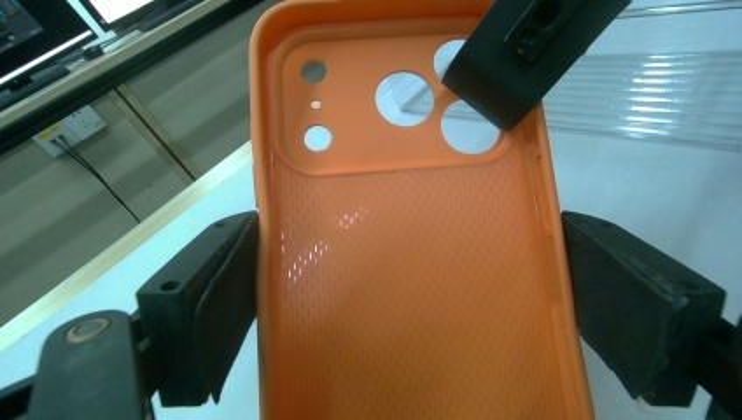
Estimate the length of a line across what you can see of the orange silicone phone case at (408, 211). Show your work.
Actual span ≈ 6.8 cm
Edge pixels: (262, 216), (557, 206)
Span in pixels = √((557 - 262)² + (216 - 206)²) = 295 px
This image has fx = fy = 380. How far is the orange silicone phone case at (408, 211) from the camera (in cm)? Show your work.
Depth = focal length × actual span / span in pixels = 380 × 6.8 / 295 = 8.8 cm
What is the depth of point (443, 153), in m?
0.10
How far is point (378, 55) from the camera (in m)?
0.10
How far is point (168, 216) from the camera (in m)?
0.42
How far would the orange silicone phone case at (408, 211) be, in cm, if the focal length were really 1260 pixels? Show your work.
Depth = focal length × actual span / span in pixels = 1260 × 6.8 / 295 = 29.0 cm
